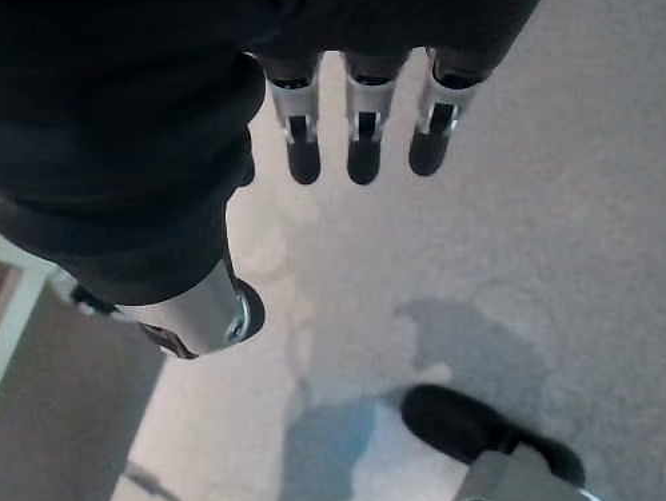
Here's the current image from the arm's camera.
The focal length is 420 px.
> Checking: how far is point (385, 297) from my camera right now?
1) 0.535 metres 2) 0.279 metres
1
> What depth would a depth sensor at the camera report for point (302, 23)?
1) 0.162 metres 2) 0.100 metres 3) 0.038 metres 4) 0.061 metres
4
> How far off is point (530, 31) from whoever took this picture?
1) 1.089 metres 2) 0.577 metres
2
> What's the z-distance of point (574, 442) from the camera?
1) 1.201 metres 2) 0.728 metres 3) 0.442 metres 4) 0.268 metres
3
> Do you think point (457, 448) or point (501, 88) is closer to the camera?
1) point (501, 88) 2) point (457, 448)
2
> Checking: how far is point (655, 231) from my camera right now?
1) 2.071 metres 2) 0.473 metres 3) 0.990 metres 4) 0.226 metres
2
